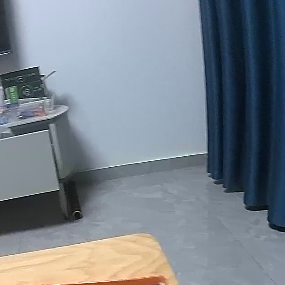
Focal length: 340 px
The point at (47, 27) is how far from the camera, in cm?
153.3 cm.
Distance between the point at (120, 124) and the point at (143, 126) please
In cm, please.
12.1 cm.
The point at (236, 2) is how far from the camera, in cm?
131.6 cm.
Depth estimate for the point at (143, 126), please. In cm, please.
176.3 cm.
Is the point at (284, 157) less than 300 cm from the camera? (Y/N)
Y.
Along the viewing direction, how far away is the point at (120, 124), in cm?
173.5 cm.
